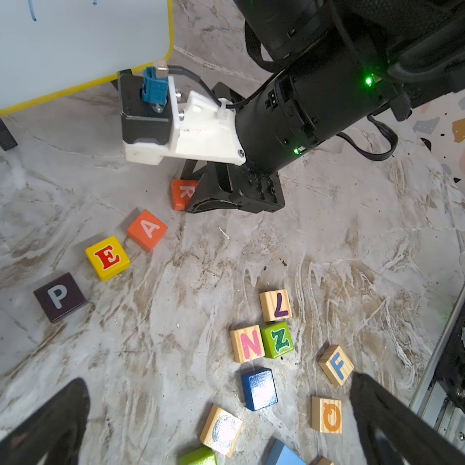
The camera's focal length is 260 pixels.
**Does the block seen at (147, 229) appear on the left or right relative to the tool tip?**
left

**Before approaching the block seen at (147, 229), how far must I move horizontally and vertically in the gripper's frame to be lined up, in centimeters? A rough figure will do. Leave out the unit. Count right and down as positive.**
[-8, 2]

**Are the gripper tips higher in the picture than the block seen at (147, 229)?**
no

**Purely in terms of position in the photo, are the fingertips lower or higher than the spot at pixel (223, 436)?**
higher

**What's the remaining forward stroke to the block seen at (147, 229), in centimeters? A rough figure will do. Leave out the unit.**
18

